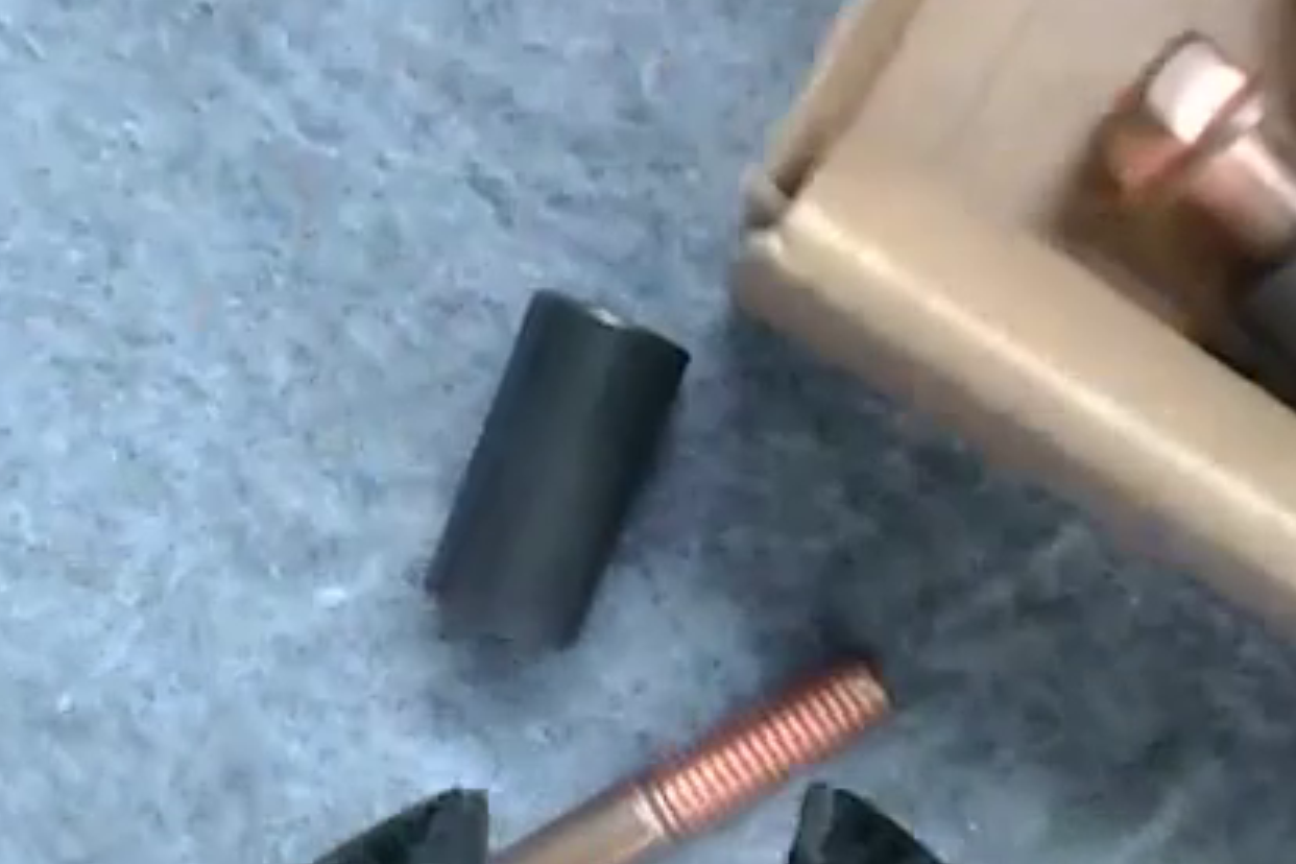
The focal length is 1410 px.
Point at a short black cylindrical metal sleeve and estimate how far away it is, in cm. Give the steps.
Location: (586, 389)
Edges: (494, 638), (616, 316)
Span in pixels = √((616 - 494)² + (638 - 316)²) = 344 px
Physical span ≈ 3.5 cm
Distance from the camera = focal length · physical span / span in pixels = 1410 · 3.5 / 344 = 14.3 cm
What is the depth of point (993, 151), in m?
0.15
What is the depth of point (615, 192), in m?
0.15
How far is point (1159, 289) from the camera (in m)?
0.15
